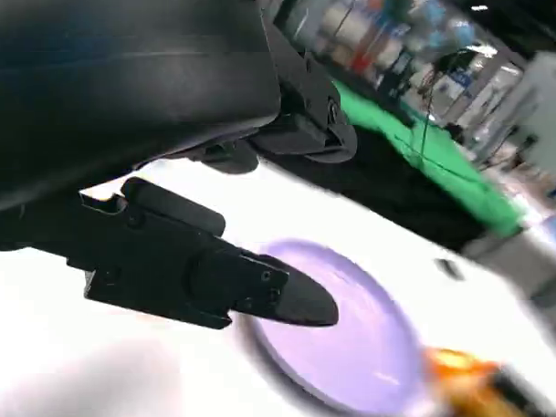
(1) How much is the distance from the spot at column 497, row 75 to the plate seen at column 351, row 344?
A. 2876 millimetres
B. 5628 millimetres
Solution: B. 5628 millimetres
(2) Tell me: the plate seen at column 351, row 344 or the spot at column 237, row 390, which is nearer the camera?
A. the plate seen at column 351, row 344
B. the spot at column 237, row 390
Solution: B. the spot at column 237, row 390
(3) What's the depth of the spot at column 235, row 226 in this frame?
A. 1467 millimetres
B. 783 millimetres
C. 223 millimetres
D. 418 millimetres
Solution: D. 418 millimetres
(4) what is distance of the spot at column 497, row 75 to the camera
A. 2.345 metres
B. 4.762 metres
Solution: B. 4.762 metres
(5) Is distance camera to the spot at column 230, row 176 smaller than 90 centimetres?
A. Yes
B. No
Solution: A. Yes
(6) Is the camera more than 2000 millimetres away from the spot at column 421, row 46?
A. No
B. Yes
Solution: A. No
